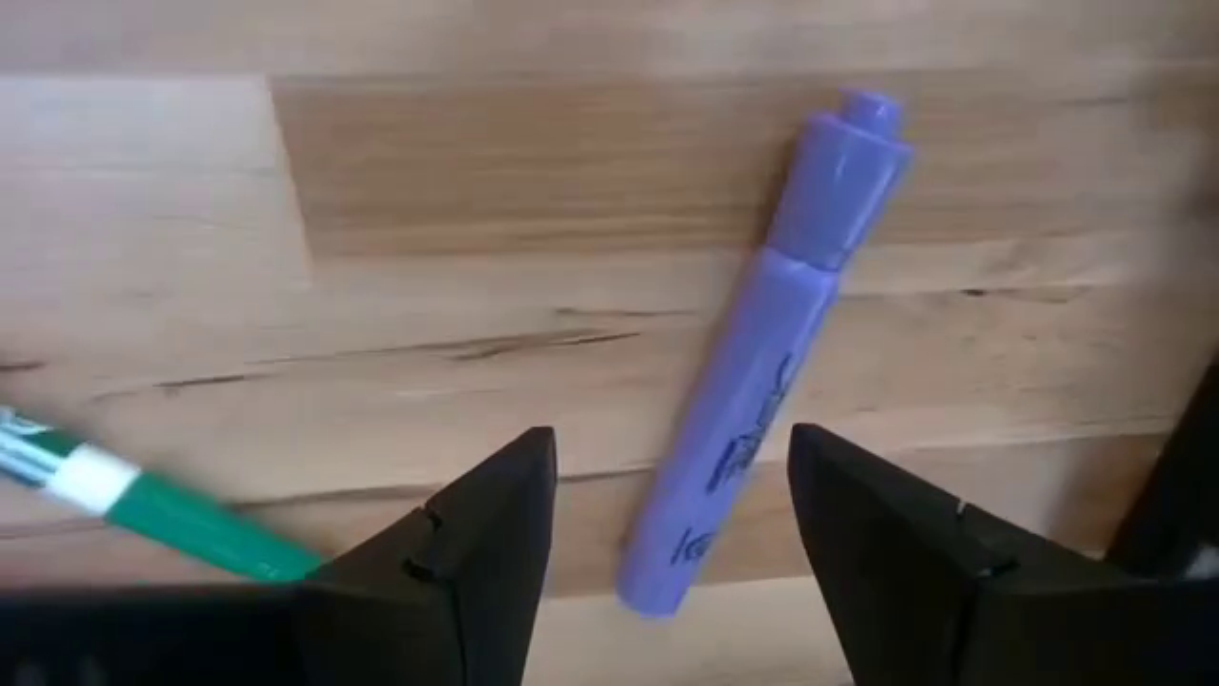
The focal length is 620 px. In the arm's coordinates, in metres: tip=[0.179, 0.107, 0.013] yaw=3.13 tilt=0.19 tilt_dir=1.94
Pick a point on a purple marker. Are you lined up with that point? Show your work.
Purple marker: at (764, 363)
Going straight down, the gripper lands at: (659, 356)
Error right in the picture ≈ 0.020 m
Error up in the picture ≈ 0.004 m
Picture right, in the arm's axes = (cos(yaw), sin(yaw)) = (cos(3.13), sin(3.13)) = (-1.000, 0.012)
Picture up, in the arm's axes = (-sin(yaw), cos(yaw)) = (-0.012, -1.000)
Move = error right × picture right + error up × picture up = 0.020 × (-1.000, 0.012) + 0.004 × (-0.012, -1.000) = (-0.020, -0.004) m
Target = tip + move = (0.179, 0.107) + (-0.020, -0.004) = (0.159, 0.103) m
Distance to move = √((-0.020)² + (-0.004)²) = 0.02040 m
Lined up (within 0.02 m)? 0.02040 ≥ 0.02, so no
